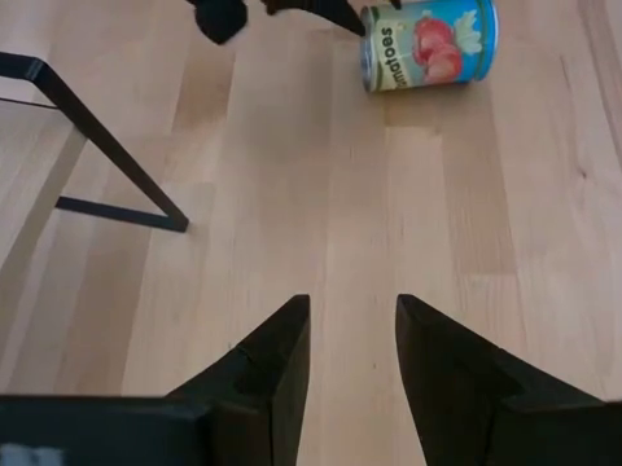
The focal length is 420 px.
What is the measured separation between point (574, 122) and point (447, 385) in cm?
36.7

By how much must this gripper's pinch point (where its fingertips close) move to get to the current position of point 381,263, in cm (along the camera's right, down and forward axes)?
(4.3, 0.3, 20.8)

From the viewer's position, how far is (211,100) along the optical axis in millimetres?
387

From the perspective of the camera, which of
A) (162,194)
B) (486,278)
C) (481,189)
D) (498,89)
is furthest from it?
(498,89)

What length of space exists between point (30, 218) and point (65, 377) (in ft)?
0.550

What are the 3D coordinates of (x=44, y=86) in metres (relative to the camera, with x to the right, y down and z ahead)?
(-0.111, -0.061, 0.174)

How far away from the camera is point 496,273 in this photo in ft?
1.013

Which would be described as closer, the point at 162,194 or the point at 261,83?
the point at 162,194

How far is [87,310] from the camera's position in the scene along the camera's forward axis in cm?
31.6

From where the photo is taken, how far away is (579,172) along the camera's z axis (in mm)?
337

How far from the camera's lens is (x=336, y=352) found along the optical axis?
294 mm

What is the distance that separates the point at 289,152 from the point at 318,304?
13.5cm

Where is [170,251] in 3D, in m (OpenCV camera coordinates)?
(-0.111, 0.015, 0.331)

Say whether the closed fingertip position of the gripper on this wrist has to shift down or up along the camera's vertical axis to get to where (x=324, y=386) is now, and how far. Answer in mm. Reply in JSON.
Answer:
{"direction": "down", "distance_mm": 85}

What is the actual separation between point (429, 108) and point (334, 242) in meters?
0.152

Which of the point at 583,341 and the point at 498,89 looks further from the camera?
the point at 498,89

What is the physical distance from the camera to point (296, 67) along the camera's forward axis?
396 millimetres

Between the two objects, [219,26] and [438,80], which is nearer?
[219,26]

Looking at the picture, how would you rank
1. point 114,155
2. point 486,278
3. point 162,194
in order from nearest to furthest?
point 114,155, point 162,194, point 486,278

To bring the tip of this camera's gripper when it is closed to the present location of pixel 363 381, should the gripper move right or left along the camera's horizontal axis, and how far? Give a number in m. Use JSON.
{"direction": "right", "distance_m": 0.026}

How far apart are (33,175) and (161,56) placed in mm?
268

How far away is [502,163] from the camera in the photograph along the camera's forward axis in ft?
1.129

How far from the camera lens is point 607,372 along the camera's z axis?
0.278 metres

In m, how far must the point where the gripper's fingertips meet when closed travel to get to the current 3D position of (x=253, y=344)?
0.040

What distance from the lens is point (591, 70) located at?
375 mm

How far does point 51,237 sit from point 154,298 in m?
0.108

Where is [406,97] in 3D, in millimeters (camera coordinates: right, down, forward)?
(85, -121, 375)
